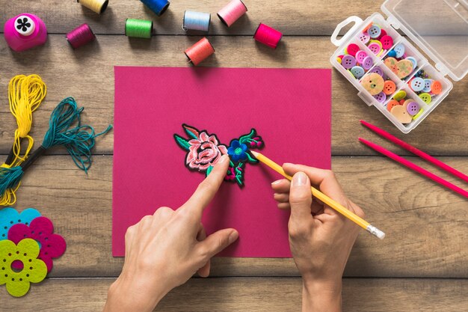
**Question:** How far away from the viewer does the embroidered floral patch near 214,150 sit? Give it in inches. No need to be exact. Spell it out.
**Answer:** Thirty-one inches

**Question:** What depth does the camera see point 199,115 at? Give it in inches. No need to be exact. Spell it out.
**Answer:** Thirty-one inches

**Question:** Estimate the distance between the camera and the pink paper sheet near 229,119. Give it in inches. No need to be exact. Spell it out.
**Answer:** Thirty-one inches

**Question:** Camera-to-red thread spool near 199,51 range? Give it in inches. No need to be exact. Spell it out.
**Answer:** Thirty-one inches

